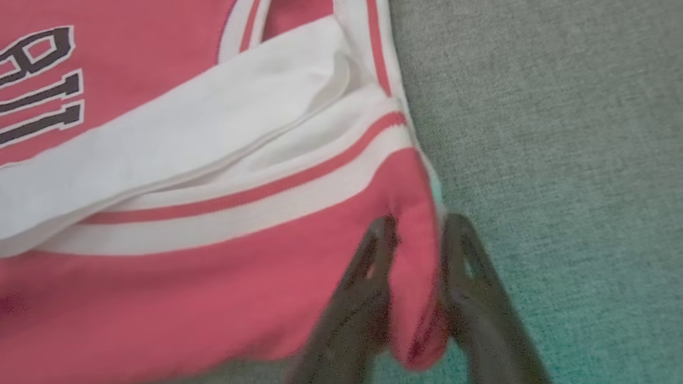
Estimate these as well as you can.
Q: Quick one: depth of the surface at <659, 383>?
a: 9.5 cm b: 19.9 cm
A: a
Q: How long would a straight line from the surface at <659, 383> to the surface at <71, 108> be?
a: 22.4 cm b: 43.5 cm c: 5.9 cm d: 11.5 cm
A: a
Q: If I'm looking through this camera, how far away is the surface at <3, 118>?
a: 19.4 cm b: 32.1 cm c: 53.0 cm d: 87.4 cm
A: a
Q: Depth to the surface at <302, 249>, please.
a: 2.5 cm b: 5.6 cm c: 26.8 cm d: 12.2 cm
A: d
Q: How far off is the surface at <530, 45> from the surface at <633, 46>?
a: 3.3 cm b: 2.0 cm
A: a
